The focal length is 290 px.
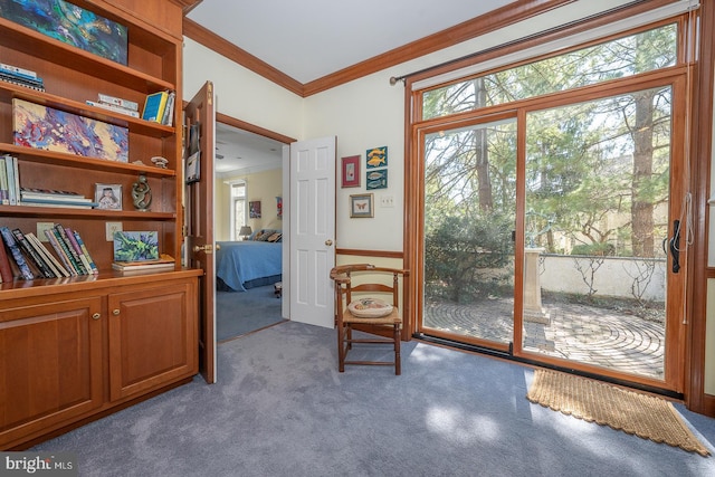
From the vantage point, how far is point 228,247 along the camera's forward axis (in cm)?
488

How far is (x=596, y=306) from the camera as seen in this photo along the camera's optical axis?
216 cm

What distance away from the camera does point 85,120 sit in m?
1.81

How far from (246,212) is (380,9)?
6552mm

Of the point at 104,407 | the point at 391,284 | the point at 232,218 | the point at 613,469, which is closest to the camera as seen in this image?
the point at 613,469

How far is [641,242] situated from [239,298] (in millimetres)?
4424

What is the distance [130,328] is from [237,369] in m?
0.83

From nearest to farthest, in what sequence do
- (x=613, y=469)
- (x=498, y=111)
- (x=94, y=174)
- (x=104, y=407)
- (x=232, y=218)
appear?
(x=613, y=469), (x=104, y=407), (x=94, y=174), (x=498, y=111), (x=232, y=218)

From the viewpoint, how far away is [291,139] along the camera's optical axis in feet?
11.1

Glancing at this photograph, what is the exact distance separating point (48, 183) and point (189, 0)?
147 cm

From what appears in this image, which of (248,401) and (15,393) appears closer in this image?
(15,393)

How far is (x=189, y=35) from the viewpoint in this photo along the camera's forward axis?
2.45 meters

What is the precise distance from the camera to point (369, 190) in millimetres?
3053

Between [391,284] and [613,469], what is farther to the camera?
[391,284]

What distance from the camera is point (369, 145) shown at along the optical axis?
120 inches

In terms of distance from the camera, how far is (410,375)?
2154 millimetres

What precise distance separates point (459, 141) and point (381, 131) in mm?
769

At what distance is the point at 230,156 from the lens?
669 centimetres

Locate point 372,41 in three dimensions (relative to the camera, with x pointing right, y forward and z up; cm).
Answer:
(14, 267, 178)

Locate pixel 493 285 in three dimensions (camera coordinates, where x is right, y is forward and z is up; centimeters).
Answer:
(118, 255, -41)

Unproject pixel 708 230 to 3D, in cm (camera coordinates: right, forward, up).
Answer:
(202, 169, 5)

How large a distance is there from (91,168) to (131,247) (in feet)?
1.80

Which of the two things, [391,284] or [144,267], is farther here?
[391,284]
